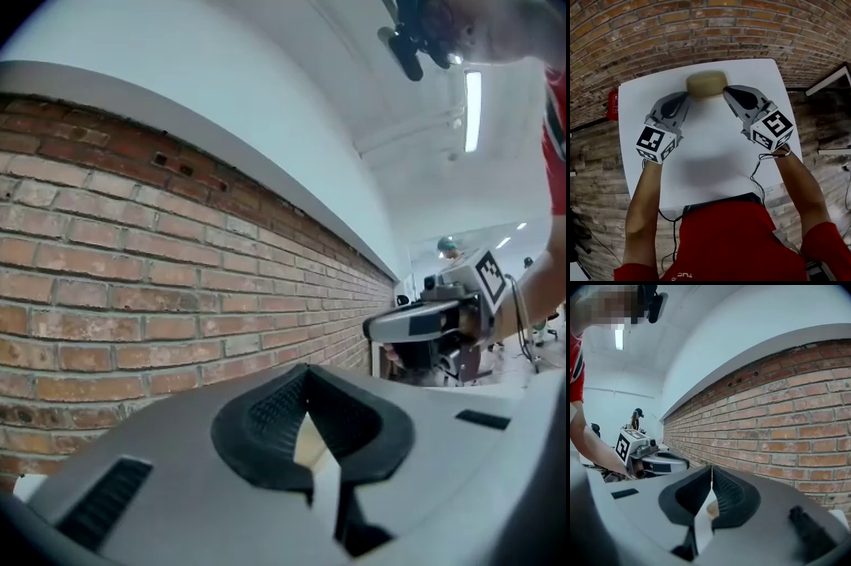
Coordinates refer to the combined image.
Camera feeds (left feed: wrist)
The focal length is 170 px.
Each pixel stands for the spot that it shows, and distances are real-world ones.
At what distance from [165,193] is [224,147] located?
199 mm

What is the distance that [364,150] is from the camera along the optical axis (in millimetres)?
1560

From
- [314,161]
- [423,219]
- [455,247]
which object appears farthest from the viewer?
[423,219]

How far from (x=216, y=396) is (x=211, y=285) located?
391 millimetres

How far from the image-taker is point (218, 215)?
460 mm

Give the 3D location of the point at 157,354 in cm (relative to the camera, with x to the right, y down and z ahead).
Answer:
(-27.2, 15.0, 30.6)

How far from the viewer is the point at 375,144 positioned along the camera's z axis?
4.755 feet

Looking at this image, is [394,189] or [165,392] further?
[394,189]

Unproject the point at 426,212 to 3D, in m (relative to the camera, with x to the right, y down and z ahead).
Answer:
(2.612, -1.336, 2.299)

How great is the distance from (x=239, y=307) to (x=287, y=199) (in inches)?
17.95

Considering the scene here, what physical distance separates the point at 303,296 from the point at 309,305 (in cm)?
5.2

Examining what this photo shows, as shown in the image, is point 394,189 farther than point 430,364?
Yes

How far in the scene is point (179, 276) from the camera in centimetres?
36.9

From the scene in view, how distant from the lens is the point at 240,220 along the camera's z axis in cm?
51.3

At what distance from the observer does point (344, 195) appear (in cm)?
86.0

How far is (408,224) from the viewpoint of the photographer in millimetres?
2514

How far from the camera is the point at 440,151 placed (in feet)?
4.73
